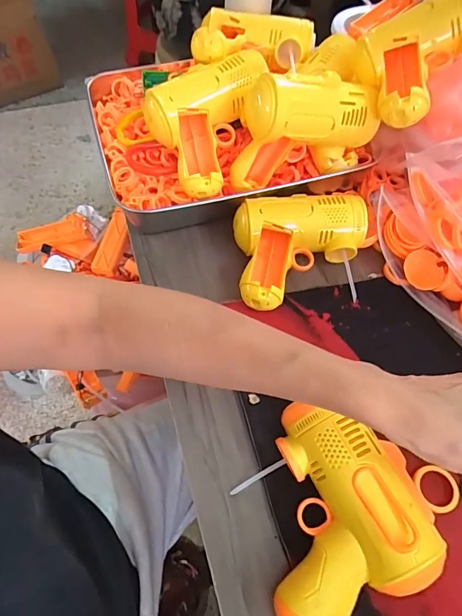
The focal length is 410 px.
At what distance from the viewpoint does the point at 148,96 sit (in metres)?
0.399

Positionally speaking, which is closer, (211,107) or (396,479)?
(396,479)

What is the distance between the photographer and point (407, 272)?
0.422 metres

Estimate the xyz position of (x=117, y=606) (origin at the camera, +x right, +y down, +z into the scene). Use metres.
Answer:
(-0.090, 0.238, 0.325)

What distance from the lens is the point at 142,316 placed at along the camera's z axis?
276 millimetres

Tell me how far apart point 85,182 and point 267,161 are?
1.144m

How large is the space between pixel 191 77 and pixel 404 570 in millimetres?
441

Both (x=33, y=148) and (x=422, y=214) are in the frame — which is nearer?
(x=422, y=214)

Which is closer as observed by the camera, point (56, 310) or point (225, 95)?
point (56, 310)

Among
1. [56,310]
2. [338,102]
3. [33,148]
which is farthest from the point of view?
[33,148]

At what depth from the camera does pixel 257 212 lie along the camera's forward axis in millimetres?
403

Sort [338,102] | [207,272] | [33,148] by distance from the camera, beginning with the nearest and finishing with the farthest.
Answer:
[338,102] → [207,272] → [33,148]

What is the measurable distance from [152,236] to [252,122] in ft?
0.516

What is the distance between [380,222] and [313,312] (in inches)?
4.95

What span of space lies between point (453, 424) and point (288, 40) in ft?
1.439

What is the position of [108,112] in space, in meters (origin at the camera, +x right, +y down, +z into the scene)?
(-0.142, -0.228, 0.474)

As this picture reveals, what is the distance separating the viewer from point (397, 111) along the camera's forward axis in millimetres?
370

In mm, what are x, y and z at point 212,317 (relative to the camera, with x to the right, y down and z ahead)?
(-12, 7, 279)

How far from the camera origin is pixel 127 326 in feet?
0.910

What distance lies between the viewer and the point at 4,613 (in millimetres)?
192

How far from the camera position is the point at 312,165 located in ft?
1.536

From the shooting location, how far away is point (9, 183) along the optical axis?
1385 mm

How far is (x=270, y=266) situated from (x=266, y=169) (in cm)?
10.6
